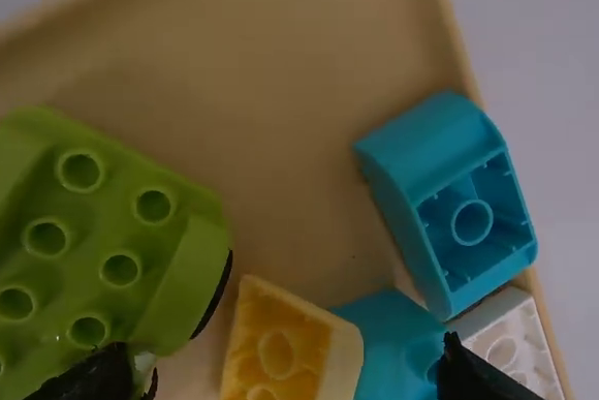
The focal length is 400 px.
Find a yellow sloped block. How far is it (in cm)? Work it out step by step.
Pixel: (287, 366)
Edge pixels: (224, 364), (354, 391)
Size in the image = √((354 − 224)² + (391 − 364)²) = 133 px
Actual size ≈ 3.7 cm
Depth = focal length × actual size / size in the image = 400 × 3.7 / 133 = 11.1 cm
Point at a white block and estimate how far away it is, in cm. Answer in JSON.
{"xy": [514, 346], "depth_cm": 13.9}
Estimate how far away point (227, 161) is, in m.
0.111
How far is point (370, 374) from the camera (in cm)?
11.5
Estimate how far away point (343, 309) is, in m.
0.130
